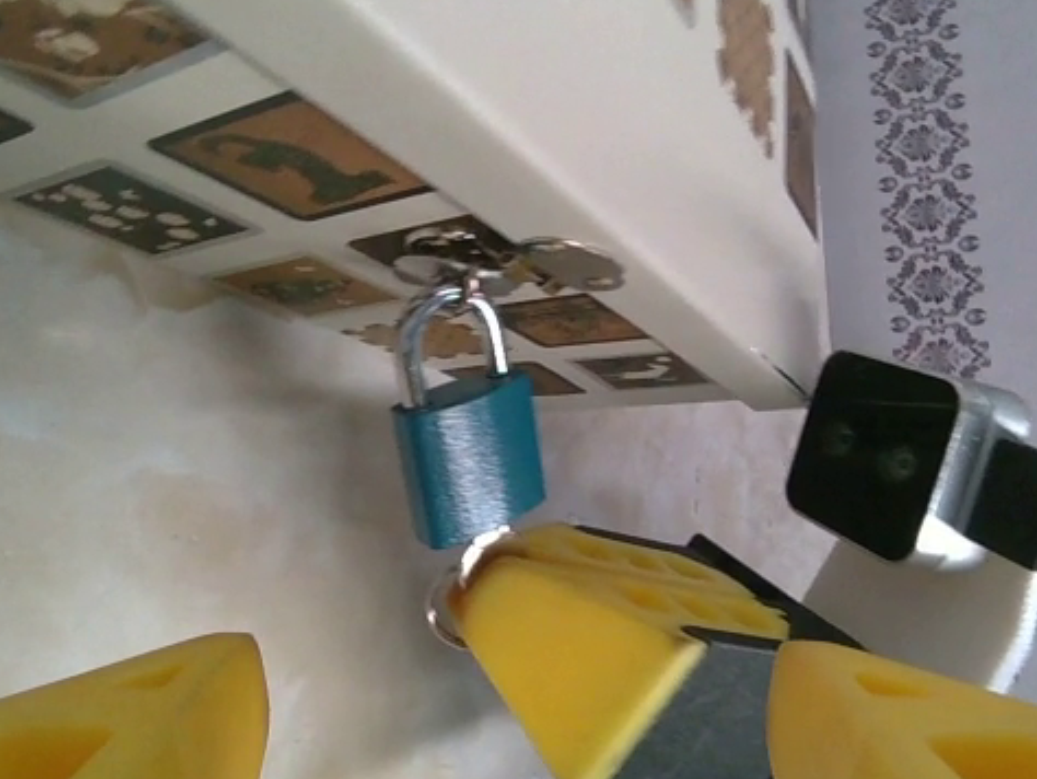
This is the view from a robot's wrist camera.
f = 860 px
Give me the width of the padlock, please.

The physical width of the padlock comes out to 2cm.

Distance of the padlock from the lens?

From where the picture was taken, the padlock is about 14cm away.

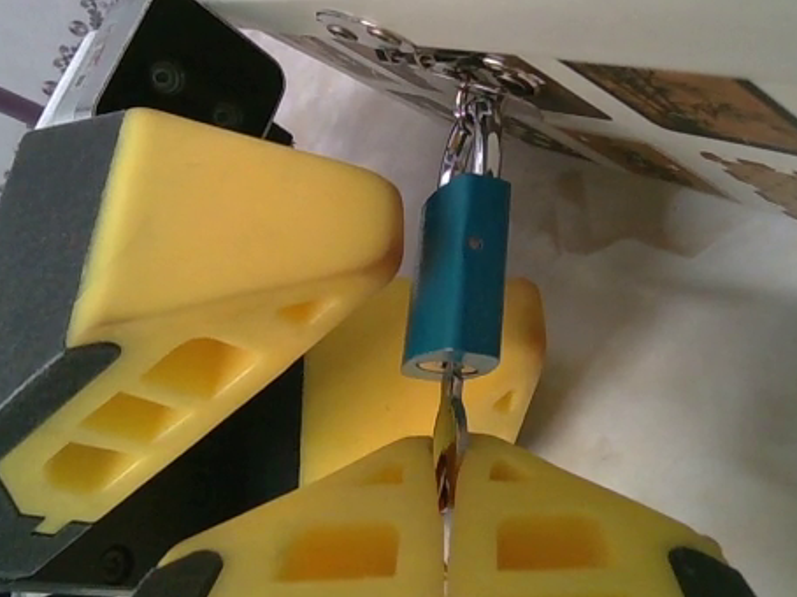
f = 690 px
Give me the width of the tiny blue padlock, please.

The physical width of the tiny blue padlock comes out to 1cm.

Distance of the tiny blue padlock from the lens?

From where the picture was taken, the tiny blue padlock is about 9cm away.

